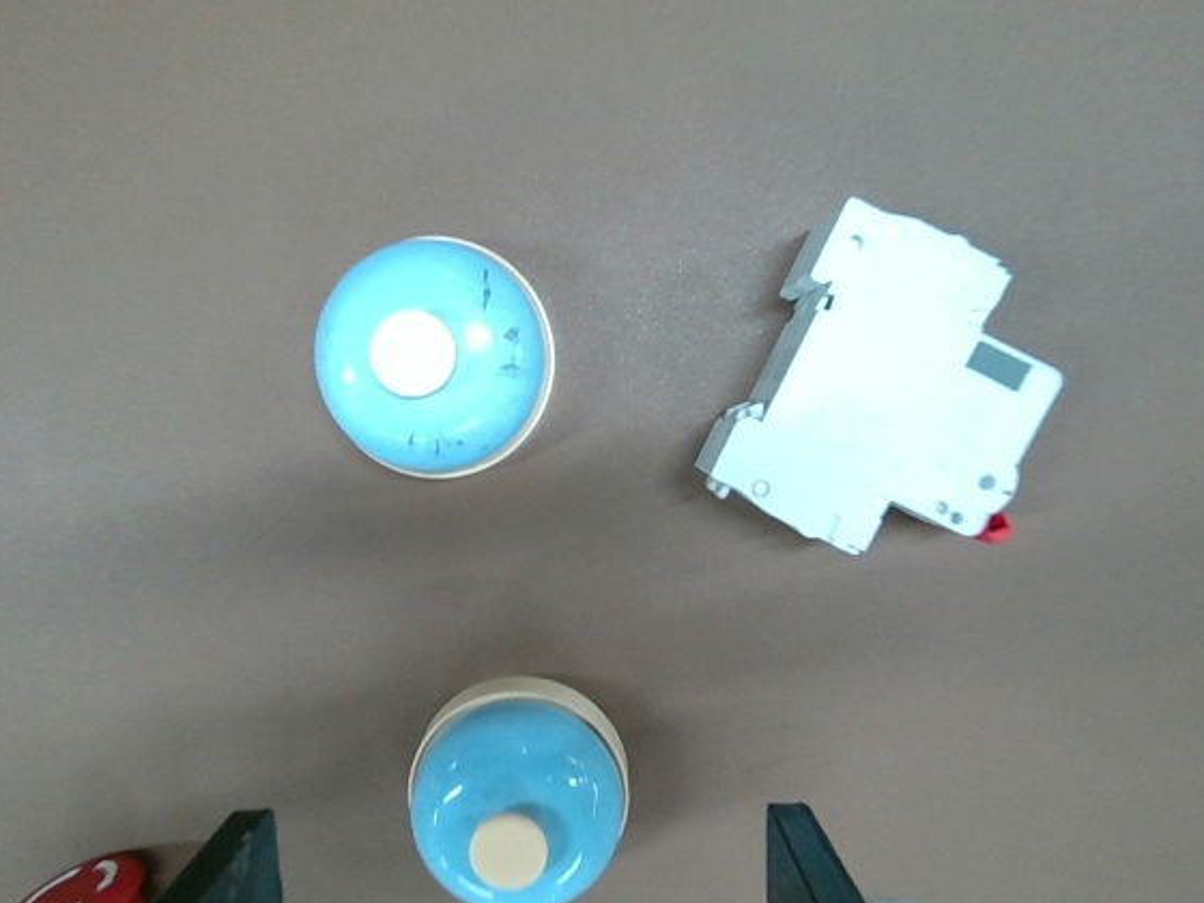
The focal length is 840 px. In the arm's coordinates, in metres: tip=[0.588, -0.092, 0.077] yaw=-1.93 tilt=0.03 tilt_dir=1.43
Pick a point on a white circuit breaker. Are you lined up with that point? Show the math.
White circuit breaker: pixel (884, 409)
Spot straight below the gripper: (541, 713)
Gap right in the picture ~ 0.084 m
Gap up in the picture ~ 0.081 m
Picture right, in the arm's axes = (cos(yaw), sin(yaw)) = (cos(-1.93), sin(-1.93)) = (-0.352, -0.936)
Picture up, in the arm's axes = (-sin(yaw), cos(yaw)) = (0.936, -0.352)
Move = gap right * picture right + gap up * picture up = 0.084 * (-0.352, -0.936) + 0.081 * (0.936, -0.352) = (0.046, -0.107) m
Target = tip + move = (0.588, -0.092) + (0.046, -0.107) = (0.634, -0.199) m
Length of the move = sqrt(0.046**2 + (-0.107)**2) = 0.116 m
Lined up (within 0.02 m)? 0.116 >= 0.02, so no
